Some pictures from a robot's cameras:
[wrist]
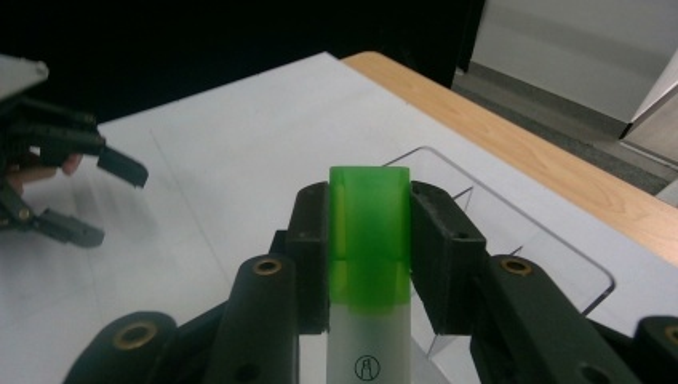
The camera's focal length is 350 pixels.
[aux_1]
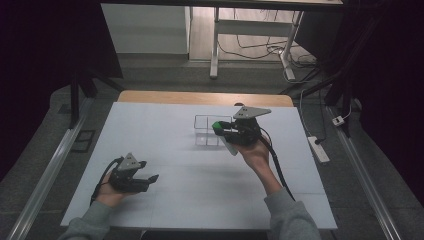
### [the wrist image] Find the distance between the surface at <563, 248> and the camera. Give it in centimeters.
18.3 cm

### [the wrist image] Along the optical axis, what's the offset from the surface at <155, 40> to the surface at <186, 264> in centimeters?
-59.6 cm

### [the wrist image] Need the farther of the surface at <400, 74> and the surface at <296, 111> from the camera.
the surface at <400, 74>

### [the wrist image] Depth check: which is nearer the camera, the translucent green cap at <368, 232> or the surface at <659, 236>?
the translucent green cap at <368, 232>

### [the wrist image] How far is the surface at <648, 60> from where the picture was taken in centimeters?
128.4 cm

